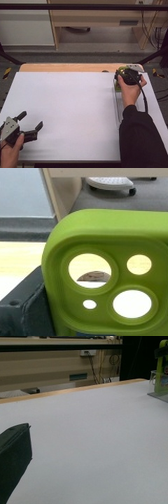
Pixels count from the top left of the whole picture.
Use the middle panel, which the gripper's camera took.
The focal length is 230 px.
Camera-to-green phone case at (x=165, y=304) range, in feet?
0.2 feet

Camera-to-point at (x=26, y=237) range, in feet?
5.1 feet

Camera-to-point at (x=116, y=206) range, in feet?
5.6 feet

